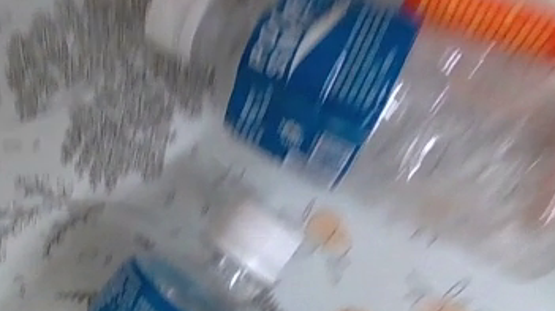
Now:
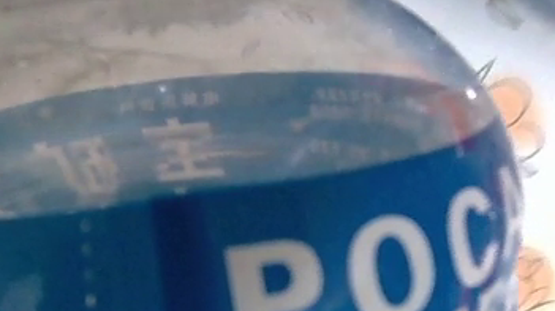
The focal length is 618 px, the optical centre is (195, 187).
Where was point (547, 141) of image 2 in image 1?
[352, 244]
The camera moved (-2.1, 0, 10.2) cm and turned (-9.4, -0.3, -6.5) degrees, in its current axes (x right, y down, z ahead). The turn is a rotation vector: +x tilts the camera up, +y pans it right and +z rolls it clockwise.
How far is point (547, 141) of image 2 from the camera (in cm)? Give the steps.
Match in image 1: (352, 244)
Lens distortion: small
Corrected for the turn = (352, 244) rotated by (9.4, 0.3, 6.5) degrees = (353, 160)
Shift in x = 353 − 547 = -194 px
Pixels from centre = 353 − 195 = 158 px
Depth = (focal length × move right − pixels from centre × move ahead) / shift = (618 × (-2.1) − 158 × 10.2) / (-194) = (-1297.8 − 1611.6) / (-194) = -2909.4 / (-194) = 15.0 cm
